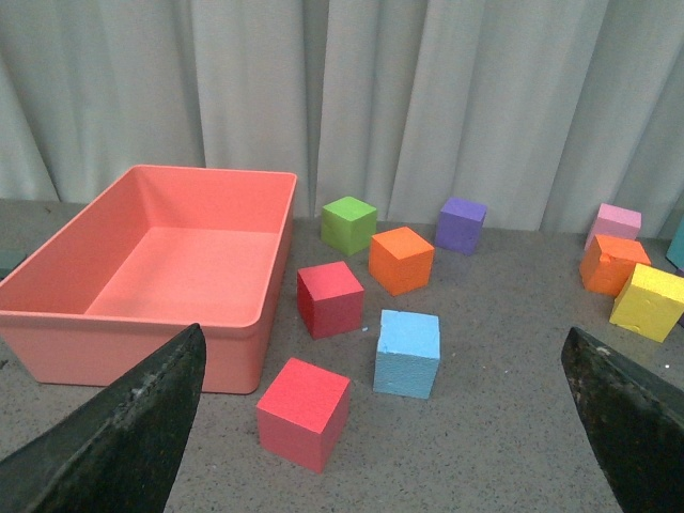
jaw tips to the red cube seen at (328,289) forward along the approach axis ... 319 mm
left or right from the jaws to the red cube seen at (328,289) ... Left
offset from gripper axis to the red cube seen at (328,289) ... Left by 22 mm and down by 193 mm
